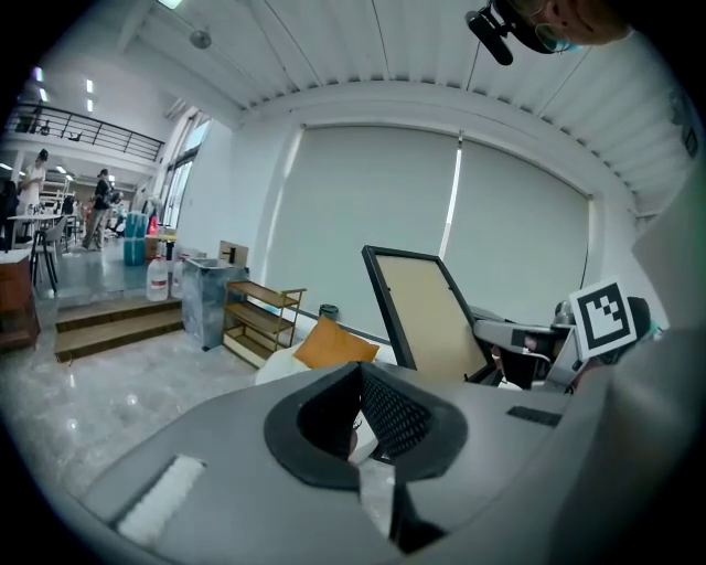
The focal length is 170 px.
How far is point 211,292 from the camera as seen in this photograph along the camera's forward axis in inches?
47.13

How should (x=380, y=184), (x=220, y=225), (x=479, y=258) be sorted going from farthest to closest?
(x=220, y=225)
(x=380, y=184)
(x=479, y=258)

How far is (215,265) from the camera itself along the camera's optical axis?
1.401 meters

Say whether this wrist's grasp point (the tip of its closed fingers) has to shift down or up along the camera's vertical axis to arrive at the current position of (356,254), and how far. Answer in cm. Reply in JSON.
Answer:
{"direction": "up", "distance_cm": 29.3}

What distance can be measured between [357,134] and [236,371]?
2534mm

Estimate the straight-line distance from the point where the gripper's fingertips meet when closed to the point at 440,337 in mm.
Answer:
123

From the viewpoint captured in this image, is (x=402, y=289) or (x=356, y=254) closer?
(x=402, y=289)

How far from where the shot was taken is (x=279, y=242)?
1.728m

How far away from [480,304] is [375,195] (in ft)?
4.444

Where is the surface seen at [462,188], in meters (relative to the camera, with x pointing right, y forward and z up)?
(0.954, 1.210, 0.816)

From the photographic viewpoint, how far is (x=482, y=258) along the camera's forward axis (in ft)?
4.026

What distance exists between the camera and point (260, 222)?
155.9 centimetres

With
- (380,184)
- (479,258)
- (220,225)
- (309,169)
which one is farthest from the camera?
(220,225)

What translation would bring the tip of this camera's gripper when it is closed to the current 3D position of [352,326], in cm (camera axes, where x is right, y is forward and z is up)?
(-3.0, 149.0, -39.6)

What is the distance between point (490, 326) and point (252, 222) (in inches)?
79.12

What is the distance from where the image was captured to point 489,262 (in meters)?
1.213

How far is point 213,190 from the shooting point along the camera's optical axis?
1.763m

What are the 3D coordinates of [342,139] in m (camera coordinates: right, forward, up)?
(-0.127, 1.435, 1.476)

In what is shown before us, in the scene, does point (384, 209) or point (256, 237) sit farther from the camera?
point (256, 237)

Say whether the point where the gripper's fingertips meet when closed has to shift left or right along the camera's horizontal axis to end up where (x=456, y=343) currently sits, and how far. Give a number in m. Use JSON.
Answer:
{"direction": "right", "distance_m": 0.121}

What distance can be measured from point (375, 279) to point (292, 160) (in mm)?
2095

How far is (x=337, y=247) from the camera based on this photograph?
61.51 inches

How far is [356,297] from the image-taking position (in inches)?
61.31

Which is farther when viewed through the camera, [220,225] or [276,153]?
[220,225]

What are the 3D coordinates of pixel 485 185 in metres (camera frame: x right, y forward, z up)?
(1.178, 1.147, 0.850)

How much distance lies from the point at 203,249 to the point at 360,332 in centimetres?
239.8

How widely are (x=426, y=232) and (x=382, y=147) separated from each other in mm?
941
